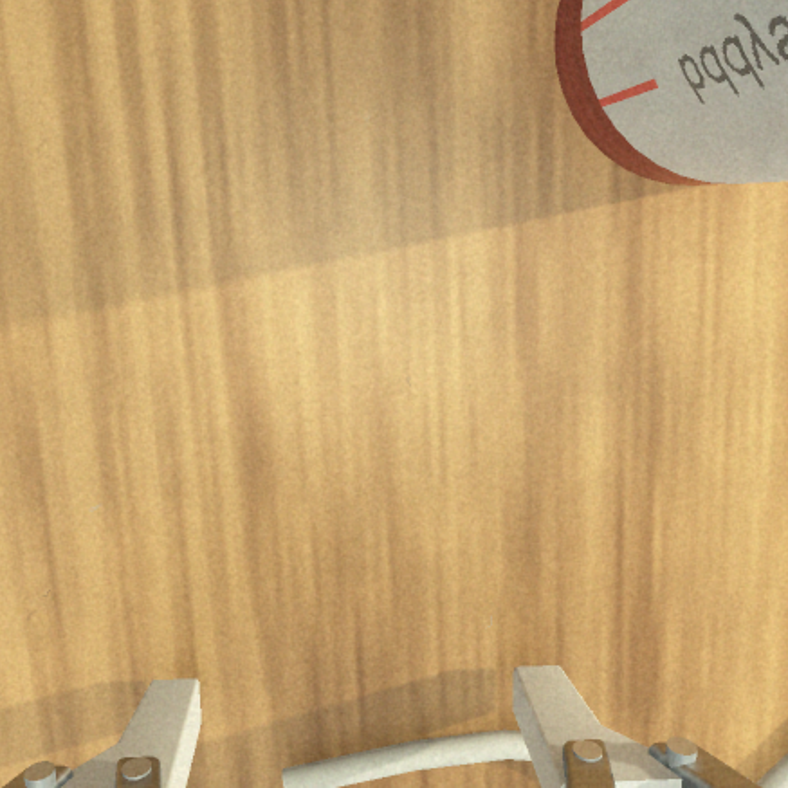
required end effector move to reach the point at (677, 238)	Right 5.9 centimetres, then up 8.8 centimetres, then forward 0.6 centimetres.
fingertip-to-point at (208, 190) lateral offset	Left 2.6 centimetres.
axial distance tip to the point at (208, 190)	0.5 centimetres.
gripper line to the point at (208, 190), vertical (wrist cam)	Up 9.6 centimetres.
